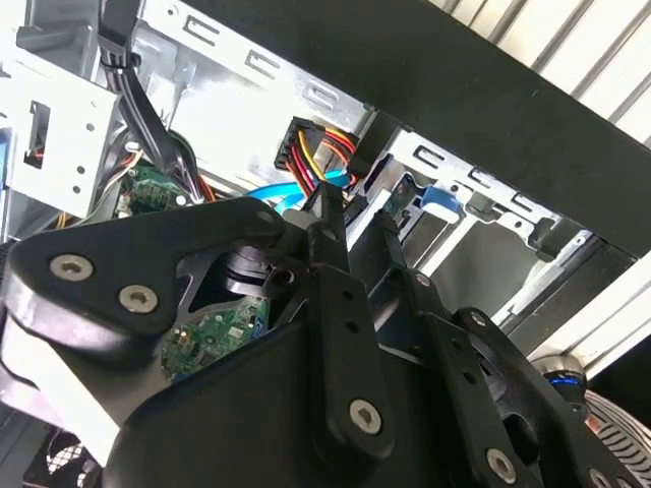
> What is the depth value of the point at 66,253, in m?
About 0.070 m
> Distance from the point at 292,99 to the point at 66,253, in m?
About 0.096 m
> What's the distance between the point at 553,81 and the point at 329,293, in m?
About 0.302 m
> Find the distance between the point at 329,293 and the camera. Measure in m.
About 0.088 m
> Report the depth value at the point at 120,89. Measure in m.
About 0.178 m
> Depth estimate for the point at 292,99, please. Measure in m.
About 0.142 m
